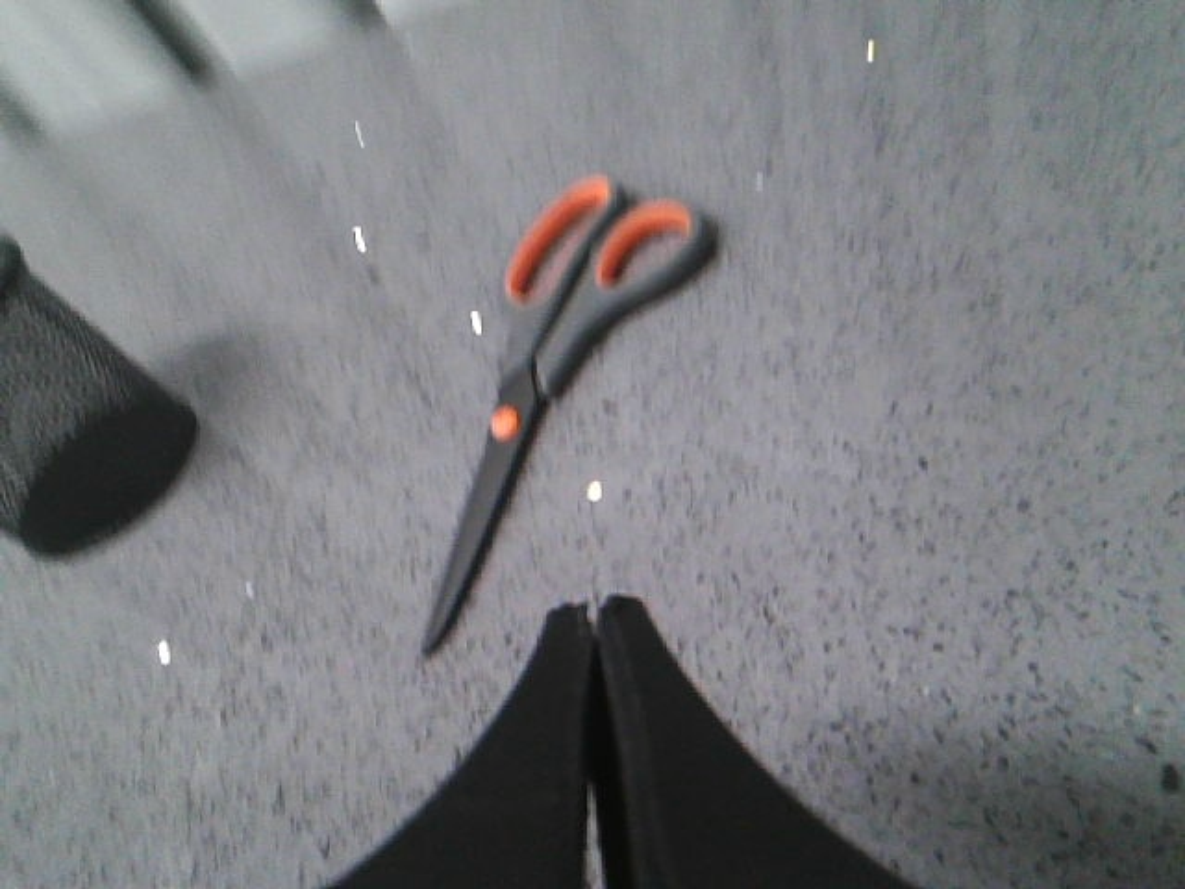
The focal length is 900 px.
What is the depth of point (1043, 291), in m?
0.266
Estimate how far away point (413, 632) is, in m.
0.273
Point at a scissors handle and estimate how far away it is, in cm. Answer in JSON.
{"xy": [602, 300], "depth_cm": 31.9}
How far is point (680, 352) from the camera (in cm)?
30.5
